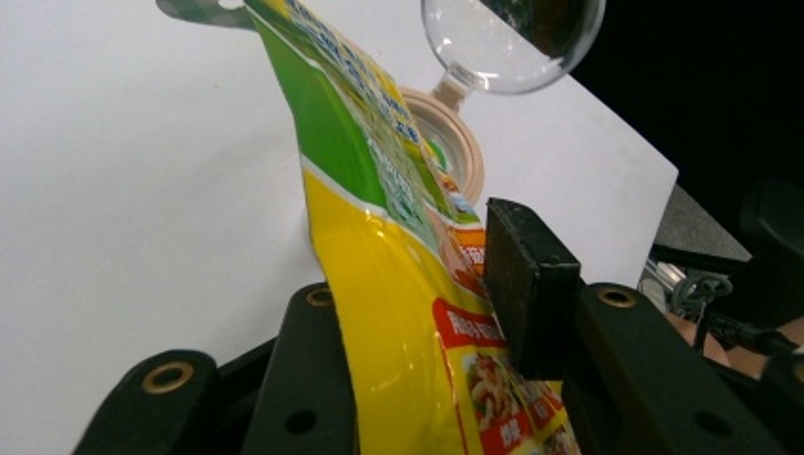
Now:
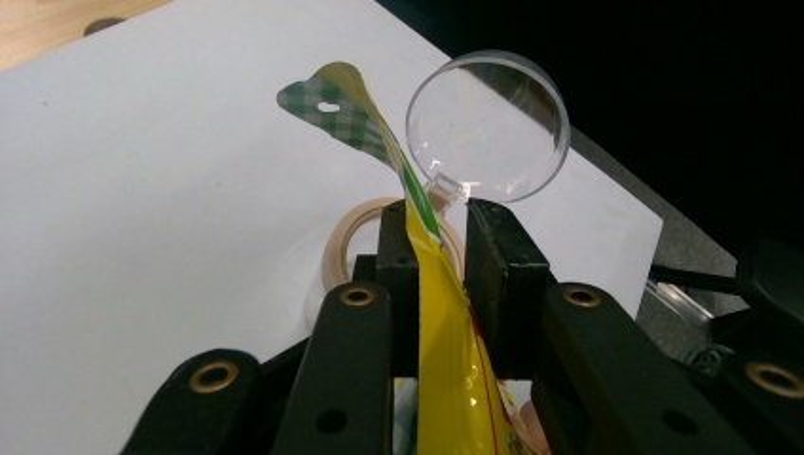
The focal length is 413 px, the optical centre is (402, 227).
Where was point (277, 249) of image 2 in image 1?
[275, 156]
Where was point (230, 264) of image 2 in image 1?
[224, 166]
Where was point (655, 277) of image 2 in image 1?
[656, 257]
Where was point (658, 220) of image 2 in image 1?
[671, 170]
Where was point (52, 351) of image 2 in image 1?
[31, 233]
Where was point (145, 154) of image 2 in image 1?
[137, 49]
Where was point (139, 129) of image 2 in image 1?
[132, 23]
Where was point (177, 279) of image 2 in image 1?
[167, 175]
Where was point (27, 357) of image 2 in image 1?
[4, 236]
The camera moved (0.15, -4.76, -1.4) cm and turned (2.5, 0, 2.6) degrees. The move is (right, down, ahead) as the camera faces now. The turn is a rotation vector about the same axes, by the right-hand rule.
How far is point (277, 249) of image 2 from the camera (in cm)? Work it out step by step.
Same point in image 1: (275, 156)
Lens distortion: small
Corrected for the turn = (275, 156) rotated by (-2.5, 0, -2.6) degrees = (273, 180)
Parallax in y = 180 - 249 = -69 px
Pixels from centre = 180 - 227 = -47 px
Depth = (focal length × move down - pixels from centre × move ahead) / parallax = (413 × (-4.76) - (-47) × (-1.4)) / (-69) = (-1965.88 - 65.8) / (-69) = -2031.68 / (-69) = 29.4 cm
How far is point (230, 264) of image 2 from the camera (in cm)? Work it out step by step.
Same point in image 1: (224, 166)
Lens distortion: small
Corrected for the turn = (224, 166) rotated by (-2.5, 0, -2.6) degrees = (223, 192)
Parallax in y = 192 - 264 = -72 px
Pixels from centre = 192 - 227 = -35 px
Depth = (focal length × move down - pixels from centre × move ahead) / parallax = (413 × (-4.76) - (-35) × (-1.4)) / (-72) = (-1965.88 - 49) / (-72) = -2014.88 / (-72) = 28.0 cm
